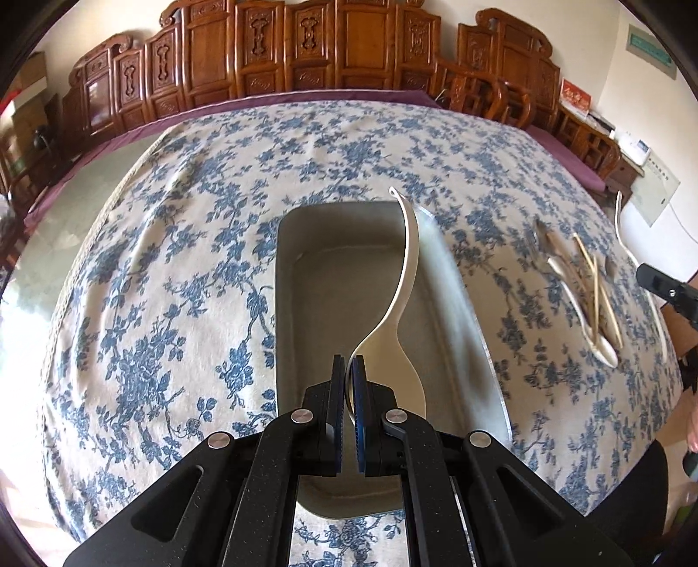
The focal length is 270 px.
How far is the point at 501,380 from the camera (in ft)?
0.610

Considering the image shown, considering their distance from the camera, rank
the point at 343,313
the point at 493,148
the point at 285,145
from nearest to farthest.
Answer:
1. the point at 343,313
2. the point at 285,145
3. the point at 493,148

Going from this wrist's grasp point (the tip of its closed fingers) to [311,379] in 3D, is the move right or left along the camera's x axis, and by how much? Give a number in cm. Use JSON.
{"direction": "left", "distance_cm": 2.6}

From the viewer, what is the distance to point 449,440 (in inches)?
2.76

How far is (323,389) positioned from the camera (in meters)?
0.096

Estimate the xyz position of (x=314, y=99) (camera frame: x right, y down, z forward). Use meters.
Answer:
(-0.131, -0.756, 0.819)

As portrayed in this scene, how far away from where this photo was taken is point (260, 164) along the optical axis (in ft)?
1.086

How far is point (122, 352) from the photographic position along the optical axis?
17.7 cm

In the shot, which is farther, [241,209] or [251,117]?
[251,117]

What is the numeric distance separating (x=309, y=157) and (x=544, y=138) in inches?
49.31

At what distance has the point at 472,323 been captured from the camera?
0.155m

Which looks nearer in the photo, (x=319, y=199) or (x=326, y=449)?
(x=326, y=449)

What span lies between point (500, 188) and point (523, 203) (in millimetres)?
43

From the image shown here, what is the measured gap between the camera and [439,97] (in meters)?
0.868

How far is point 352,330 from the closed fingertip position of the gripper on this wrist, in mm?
74

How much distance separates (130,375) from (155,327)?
2.00 inches

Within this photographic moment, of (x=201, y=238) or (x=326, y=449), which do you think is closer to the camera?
(x=326, y=449)

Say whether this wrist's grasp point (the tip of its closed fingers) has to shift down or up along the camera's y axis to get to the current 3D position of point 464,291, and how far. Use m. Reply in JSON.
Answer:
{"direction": "up", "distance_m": 0.039}

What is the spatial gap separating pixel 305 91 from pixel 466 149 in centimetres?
86.1

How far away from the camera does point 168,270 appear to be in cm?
22.7

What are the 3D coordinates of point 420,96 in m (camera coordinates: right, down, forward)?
(0.313, -0.874, 0.899)

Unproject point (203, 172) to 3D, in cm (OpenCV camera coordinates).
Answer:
(-21.5, -18.5, 32.4)

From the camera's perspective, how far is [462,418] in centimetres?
16.8

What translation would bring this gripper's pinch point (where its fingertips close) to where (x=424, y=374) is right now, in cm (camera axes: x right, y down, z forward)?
(5.6, 2.2, 5.7)

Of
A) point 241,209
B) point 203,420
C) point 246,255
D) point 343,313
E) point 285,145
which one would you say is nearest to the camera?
point 203,420

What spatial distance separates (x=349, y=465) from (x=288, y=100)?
3.623 feet

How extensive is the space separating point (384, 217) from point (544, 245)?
0.223 metres
